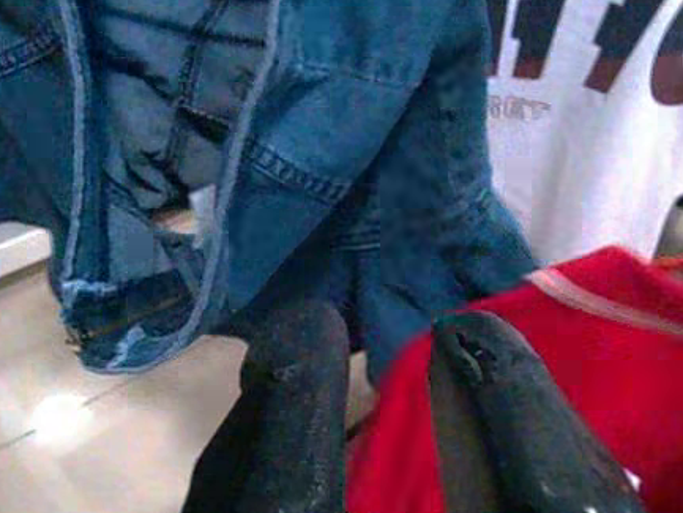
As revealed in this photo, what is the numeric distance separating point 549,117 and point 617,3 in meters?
0.092

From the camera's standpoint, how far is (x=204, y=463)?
0.068m

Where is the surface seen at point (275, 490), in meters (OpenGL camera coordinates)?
(-0.006, -0.022, -0.060)

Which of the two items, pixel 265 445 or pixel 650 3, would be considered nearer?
pixel 265 445

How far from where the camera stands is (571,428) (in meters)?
0.066

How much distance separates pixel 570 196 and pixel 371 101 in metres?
0.281

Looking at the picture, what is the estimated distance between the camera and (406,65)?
0.288 meters

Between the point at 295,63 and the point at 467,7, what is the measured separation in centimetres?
7.9

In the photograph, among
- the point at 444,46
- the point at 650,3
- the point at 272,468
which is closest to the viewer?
the point at 272,468

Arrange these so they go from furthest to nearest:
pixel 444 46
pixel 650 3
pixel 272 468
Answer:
pixel 650 3
pixel 444 46
pixel 272 468

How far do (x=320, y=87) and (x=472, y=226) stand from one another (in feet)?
0.384

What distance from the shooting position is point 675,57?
445mm

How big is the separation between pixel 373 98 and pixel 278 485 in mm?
253

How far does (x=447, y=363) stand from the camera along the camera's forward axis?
0.271 ft

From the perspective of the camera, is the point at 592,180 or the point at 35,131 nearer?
the point at 35,131

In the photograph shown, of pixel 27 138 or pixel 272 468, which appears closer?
pixel 272 468

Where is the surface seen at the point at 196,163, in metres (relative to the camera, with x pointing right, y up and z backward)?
(-0.083, 0.053, -0.371)

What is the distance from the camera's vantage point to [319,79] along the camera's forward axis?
0.958ft

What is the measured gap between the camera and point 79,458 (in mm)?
900

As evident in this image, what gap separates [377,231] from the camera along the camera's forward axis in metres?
0.380

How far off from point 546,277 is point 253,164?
16.4 centimetres

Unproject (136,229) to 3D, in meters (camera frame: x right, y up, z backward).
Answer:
(-0.118, 0.015, -0.369)

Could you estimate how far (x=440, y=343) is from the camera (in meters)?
0.085
